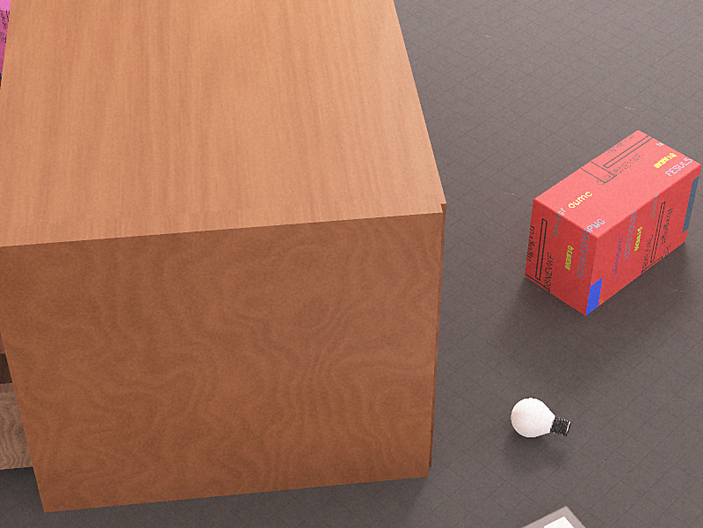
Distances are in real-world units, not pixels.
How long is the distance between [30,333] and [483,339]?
0.372 m

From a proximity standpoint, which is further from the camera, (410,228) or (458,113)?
(458,113)

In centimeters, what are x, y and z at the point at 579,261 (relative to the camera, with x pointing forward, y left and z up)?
(104.2, -17.2, 0.2)

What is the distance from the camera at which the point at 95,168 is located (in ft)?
2.706

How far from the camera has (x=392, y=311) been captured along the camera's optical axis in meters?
0.842

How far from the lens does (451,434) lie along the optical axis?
981mm

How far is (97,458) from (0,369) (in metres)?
0.144

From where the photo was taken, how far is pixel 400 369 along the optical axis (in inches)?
34.53

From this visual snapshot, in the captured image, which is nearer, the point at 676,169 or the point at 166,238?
the point at 166,238

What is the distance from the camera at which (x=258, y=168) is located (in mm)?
824

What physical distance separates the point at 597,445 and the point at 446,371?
0.408 ft

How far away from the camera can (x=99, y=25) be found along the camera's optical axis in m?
0.940

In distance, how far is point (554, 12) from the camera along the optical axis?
1391 millimetres

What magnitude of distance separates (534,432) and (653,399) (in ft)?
0.336

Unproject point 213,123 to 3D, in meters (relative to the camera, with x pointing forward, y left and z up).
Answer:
(0.858, 0.085, 0.087)

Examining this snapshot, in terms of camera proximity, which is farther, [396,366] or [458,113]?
[458,113]

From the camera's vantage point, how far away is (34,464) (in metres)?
0.897
